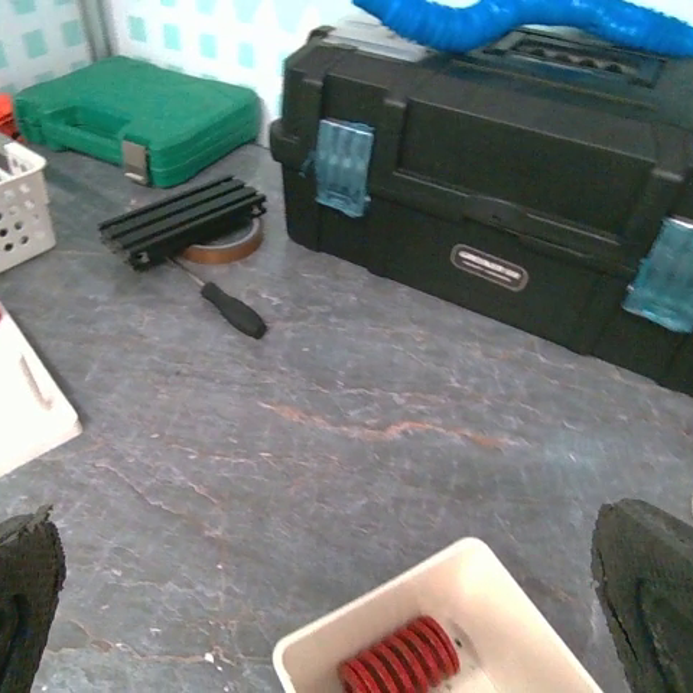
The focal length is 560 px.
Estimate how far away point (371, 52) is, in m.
0.419
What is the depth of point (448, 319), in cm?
47.0
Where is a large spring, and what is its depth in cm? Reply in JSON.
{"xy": [417, 657], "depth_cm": 26.0}
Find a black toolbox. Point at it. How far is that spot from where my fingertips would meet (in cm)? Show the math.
Where the fingertips would meet: at (311, 537), depth ≈ 9.6 cm
Black toolbox: at (533, 179), depth ≈ 37.5 cm
Forward = object depth - fingertip depth = 37.5 - 9.6 = 27.9 cm
Right of the fingertips ≈ 15.2 cm
Down from the fingertips ≈ -14.4 cm
Straight-line distance = √(forward² + right² + down²) = √(27.9² + 15.2² + (-14.4)²) = 34.9 cm
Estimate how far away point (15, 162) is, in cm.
49.9
